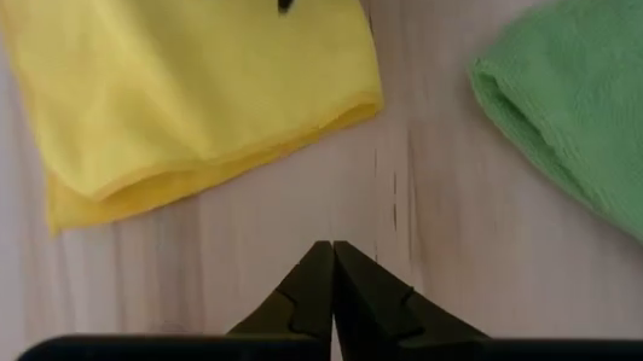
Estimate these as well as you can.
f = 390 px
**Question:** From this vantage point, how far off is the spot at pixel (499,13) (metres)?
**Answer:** 0.178 metres, roughly.

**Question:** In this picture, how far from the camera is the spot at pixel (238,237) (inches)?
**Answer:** Estimated at 7.5 inches.

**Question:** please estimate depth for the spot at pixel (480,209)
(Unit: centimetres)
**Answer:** Depth: 17.6 centimetres.

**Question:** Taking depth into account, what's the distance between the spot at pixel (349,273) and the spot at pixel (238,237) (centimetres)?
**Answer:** Close to 11.7 centimetres.

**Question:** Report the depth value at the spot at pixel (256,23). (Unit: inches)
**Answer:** Roughly 7.3 inches.

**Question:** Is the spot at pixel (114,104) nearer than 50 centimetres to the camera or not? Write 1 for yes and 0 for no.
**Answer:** 1

